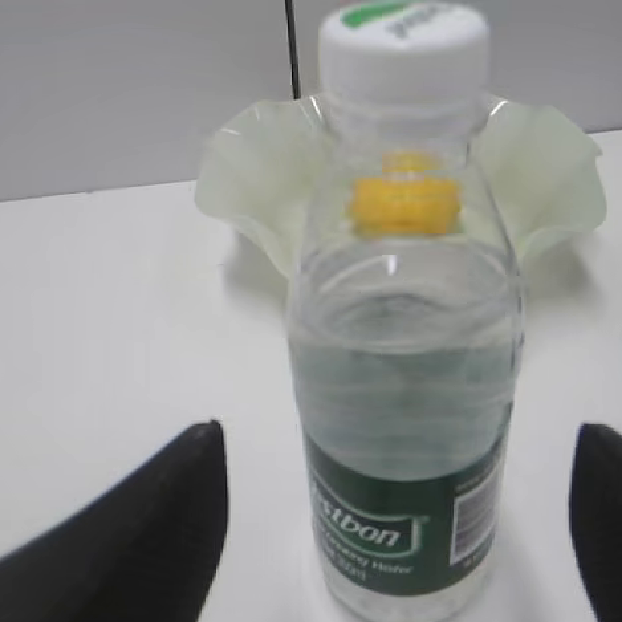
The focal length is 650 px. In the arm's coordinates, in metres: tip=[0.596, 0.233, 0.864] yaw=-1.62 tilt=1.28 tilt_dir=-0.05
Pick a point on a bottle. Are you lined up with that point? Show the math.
Bottle: at (402, 398)
Going straight down, the gripper lands: below the image
Offset right in the image ≈ 0.002 m
Offset up in the image ≈ 0.026 m
Image right, in the arm's axes = (cos(yaw), sin(yaw)) = (cos(-1.62), sin(-1.62)) = (-0.049, -0.999)
Image up, in the arm's axes = (-sin(yaw), cos(yaw)) = (0.999, -0.049)
Move = offset right × image right + offset up × image up = 0.002 × (-0.049, -0.999) + 0.026 × (0.999, -0.049) = (0.026, -0.003) m
New position = tip + move = (0.596, 0.233) + (0.026, -0.003) = (0.622, 0.230) m
Distance to move = √(0.026² + (-0.003)²) = 0.026 m
Lined up (within 0.02 m)? 0.026 ≥ 0.02, so no
